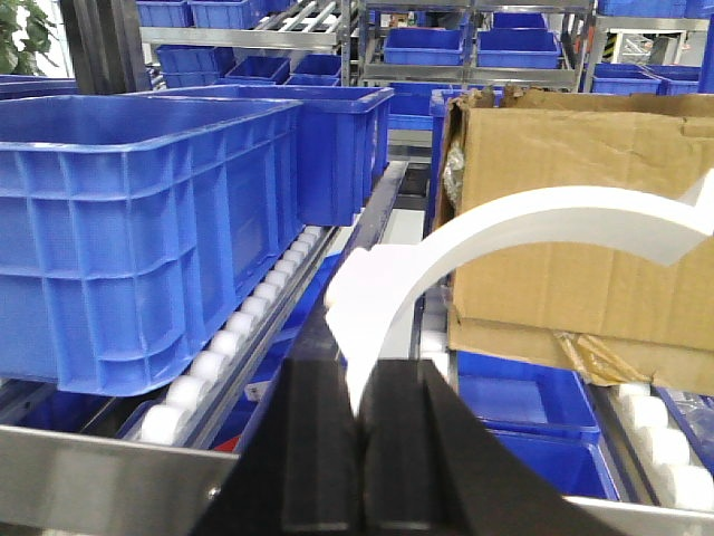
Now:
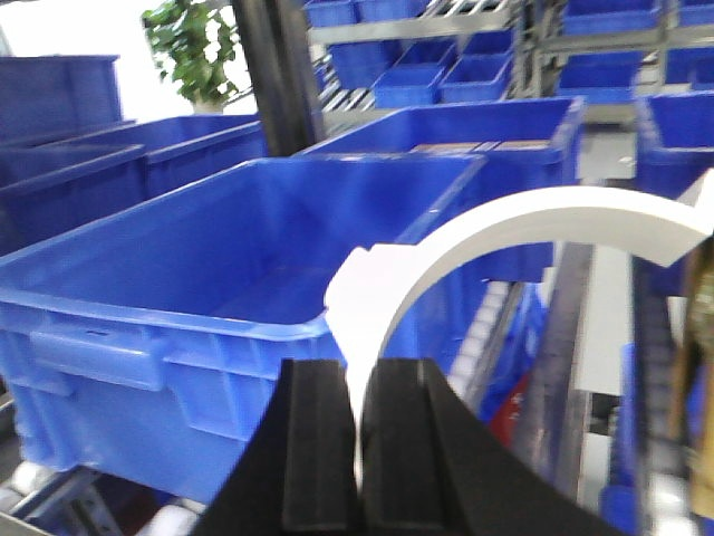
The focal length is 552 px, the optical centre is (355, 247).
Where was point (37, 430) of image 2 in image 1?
out of view
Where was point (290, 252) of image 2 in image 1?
hidden
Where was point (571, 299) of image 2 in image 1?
[374, 228]
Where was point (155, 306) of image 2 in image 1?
out of view
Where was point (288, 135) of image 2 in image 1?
[107, 90]
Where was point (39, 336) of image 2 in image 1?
out of view
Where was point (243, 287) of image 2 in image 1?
hidden
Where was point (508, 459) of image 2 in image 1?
on the gripper
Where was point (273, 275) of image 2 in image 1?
hidden
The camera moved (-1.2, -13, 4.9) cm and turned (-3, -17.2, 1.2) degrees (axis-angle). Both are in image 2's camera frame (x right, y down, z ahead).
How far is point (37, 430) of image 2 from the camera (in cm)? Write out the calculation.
In image 1: out of view, so can't triangulate
Estimated depth ≈ 43.8 cm
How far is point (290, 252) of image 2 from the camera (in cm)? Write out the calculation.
In image 1: hidden, so can't triangulate
Estimated depth ≈ 79.2 cm
